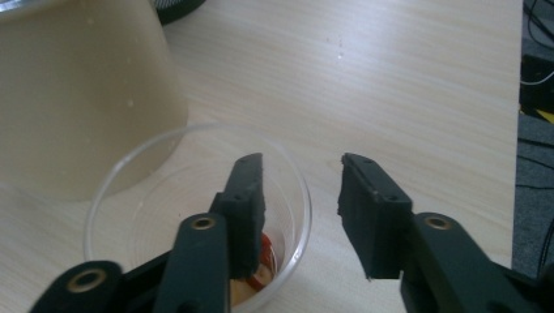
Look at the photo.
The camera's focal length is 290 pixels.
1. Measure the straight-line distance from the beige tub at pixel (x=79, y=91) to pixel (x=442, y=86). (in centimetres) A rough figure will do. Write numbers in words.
Twenty-six centimetres
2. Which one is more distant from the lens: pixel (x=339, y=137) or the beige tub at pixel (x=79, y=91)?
Pixel (x=339, y=137)
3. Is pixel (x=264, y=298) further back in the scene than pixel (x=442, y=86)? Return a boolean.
False
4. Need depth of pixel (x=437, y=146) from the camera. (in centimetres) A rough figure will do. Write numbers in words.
Twenty-one centimetres
